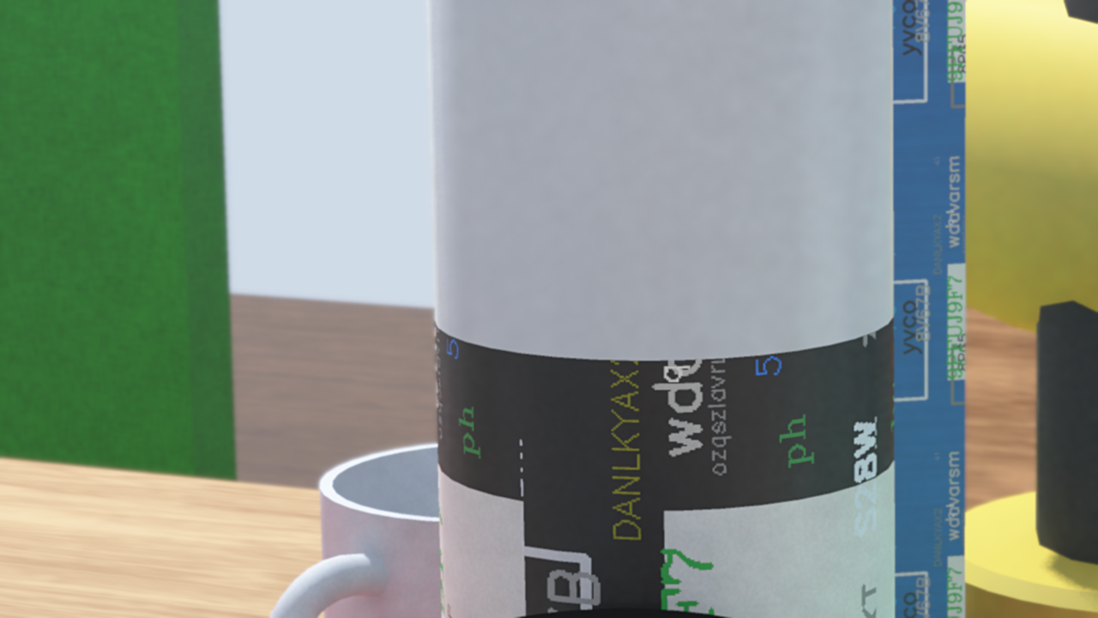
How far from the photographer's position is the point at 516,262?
0.68 meters

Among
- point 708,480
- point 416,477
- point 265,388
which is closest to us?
point 708,480

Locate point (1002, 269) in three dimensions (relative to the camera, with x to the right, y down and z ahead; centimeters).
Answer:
(12.2, -1.1, 99.8)

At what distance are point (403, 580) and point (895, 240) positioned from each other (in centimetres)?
14.4

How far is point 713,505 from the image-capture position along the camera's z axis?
67.5cm

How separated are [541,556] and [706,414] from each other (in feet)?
0.14

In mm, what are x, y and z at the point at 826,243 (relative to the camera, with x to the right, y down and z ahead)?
(51, -12, 677)

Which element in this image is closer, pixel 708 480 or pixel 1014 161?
pixel 708 480

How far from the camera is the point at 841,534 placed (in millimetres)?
690

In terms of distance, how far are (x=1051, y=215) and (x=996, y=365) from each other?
190.5 centimetres

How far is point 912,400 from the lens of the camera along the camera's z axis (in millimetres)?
903

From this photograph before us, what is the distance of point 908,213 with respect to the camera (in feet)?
2.94

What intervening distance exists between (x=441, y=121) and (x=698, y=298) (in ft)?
0.20

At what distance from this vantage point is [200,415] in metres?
3.21

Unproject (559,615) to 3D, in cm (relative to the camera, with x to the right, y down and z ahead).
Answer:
(0.2, 5.5, 67.0)

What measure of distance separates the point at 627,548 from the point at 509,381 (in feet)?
0.12

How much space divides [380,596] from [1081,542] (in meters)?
0.21

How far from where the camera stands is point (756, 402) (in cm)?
67.4

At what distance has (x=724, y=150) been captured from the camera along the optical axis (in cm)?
66.4

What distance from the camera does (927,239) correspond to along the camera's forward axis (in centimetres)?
89.6

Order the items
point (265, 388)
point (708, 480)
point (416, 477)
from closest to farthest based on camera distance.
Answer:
1. point (708, 480)
2. point (416, 477)
3. point (265, 388)

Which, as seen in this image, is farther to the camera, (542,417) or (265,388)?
(265,388)
